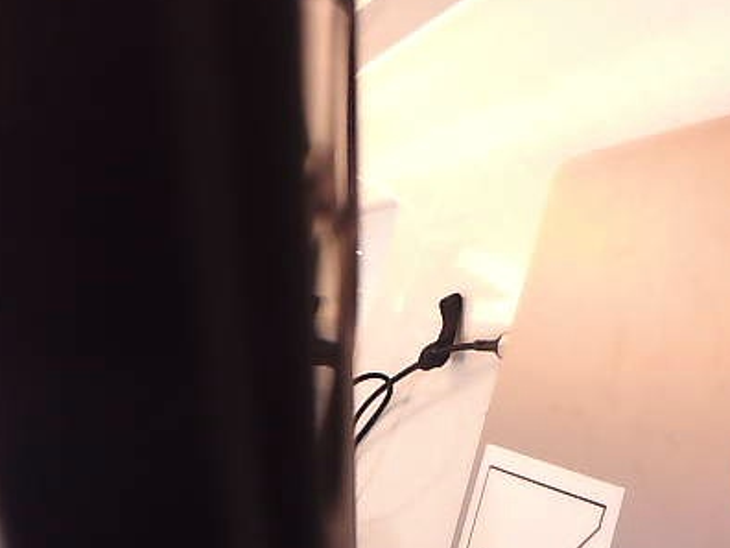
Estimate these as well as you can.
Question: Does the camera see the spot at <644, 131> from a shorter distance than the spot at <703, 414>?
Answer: no

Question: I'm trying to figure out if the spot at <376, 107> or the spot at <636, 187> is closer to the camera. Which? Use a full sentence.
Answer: The spot at <376, 107> and the spot at <636, 187> differ in depth, and the closer of them is the spot at <636, 187>.

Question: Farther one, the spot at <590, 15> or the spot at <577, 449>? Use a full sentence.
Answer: Between the spot at <590, 15> and the spot at <577, 449>, the object deeper in the scene is the spot at <590, 15>.

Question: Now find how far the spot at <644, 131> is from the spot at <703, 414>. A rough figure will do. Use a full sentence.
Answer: From the spot at <703, 414> to the spot at <644, 131> it is 16 cm.

